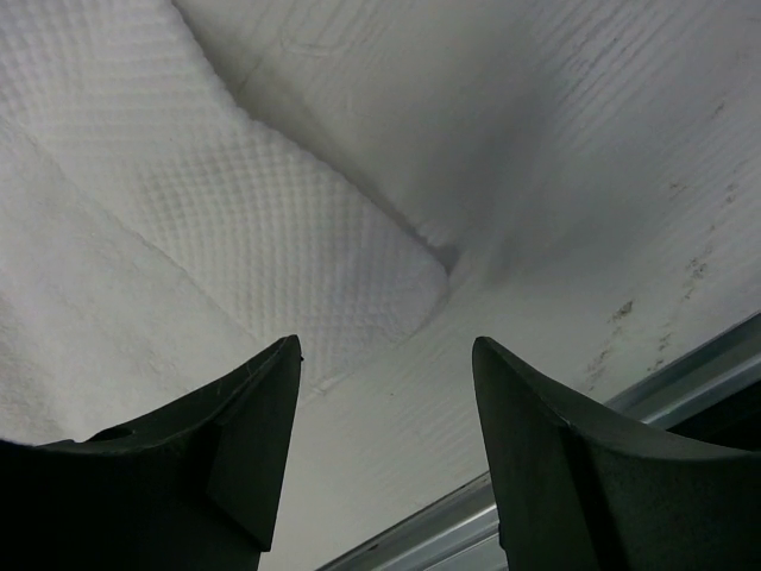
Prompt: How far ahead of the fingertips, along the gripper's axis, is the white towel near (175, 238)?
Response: 4.2 cm

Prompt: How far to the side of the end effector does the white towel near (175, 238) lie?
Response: left by 7.7 cm

